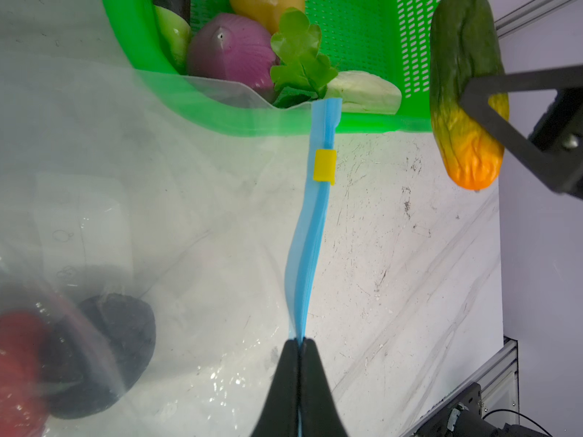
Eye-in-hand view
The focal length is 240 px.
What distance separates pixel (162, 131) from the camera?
213 mm.
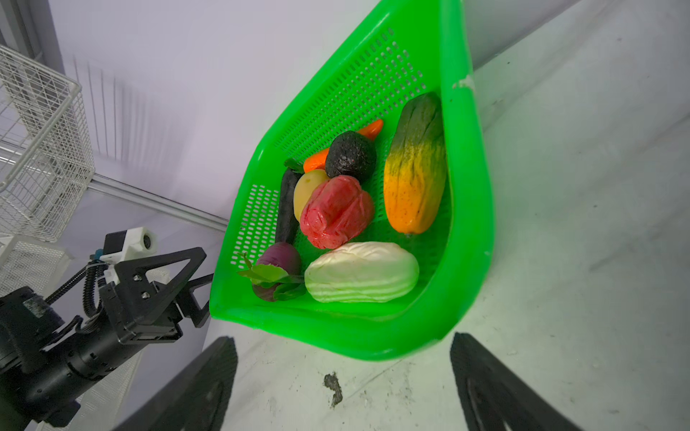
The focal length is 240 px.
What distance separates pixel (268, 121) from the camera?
363 mm.
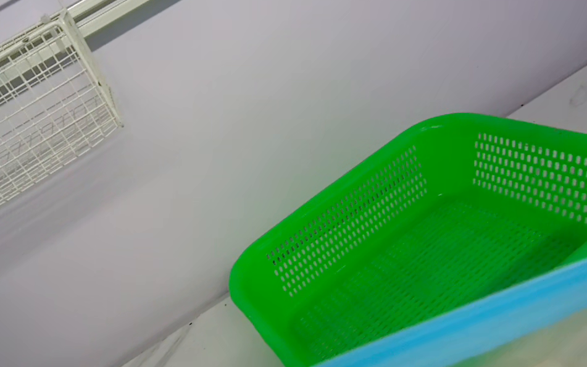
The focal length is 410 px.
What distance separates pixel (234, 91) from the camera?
530 mm.
